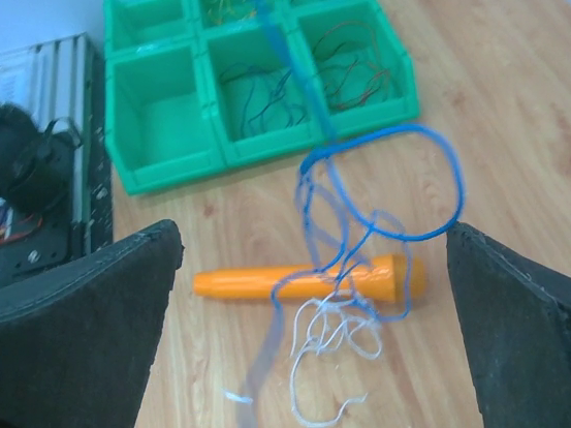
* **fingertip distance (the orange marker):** 29cm
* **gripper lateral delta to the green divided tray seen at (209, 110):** left 13cm
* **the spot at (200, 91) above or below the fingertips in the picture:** above
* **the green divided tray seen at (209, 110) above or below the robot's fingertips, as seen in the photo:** above
